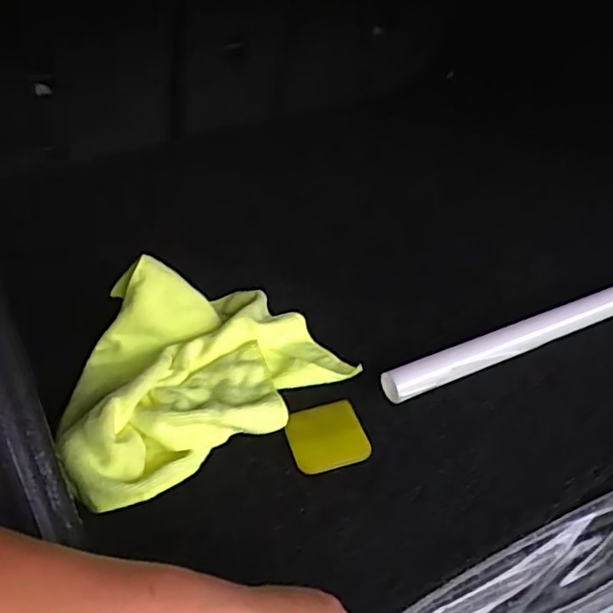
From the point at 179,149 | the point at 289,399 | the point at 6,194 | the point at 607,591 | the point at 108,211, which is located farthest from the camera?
the point at 179,149

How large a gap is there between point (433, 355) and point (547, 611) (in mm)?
247

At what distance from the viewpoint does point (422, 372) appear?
0.586 metres

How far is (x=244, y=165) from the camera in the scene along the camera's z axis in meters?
1.271

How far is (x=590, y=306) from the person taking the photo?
2.168 feet

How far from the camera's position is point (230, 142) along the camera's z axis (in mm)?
1226

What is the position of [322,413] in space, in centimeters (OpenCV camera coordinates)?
(1.5, 9.8, 57.0)

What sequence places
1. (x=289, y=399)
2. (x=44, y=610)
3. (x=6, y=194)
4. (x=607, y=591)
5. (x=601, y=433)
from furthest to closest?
(x=6, y=194) → (x=289, y=399) → (x=601, y=433) → (x=607, y=591) → (x=44, y=610)

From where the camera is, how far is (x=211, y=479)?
51.7cm

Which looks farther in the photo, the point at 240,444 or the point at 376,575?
the point at 240,444

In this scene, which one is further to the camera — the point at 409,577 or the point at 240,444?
the point at 240,444

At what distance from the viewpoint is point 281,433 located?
0.550m

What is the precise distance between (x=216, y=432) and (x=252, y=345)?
116 millimetres

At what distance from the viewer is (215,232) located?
3.706 ft

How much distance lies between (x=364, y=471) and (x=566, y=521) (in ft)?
0.522

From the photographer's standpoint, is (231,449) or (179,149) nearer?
(231,449)

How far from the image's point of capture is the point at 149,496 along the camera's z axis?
48.0cm

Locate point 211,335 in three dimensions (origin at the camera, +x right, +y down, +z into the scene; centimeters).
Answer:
(-9.7, 2.9, 63.7)

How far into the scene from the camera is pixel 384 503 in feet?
1.619

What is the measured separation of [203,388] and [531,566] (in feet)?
1.011

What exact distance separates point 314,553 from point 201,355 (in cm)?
23.5

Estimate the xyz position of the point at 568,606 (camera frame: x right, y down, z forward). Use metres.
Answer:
(0.171, 0.196, 0.409)

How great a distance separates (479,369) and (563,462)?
12.7 cm
